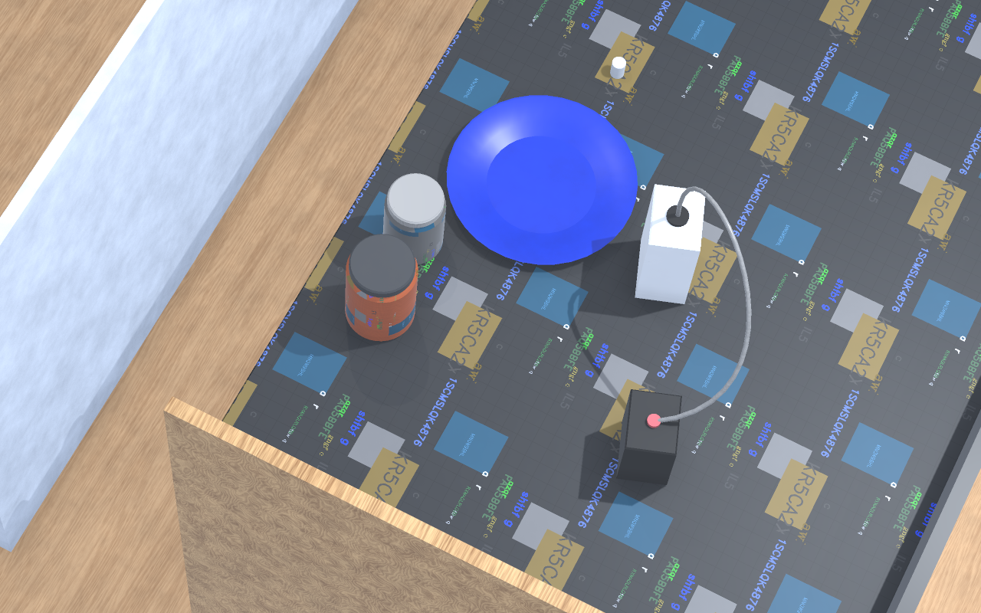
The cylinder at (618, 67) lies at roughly 3.51 m from the camera.
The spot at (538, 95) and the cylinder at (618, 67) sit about 0.11 m from each other.
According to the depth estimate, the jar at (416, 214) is 3.30 m from the camera.
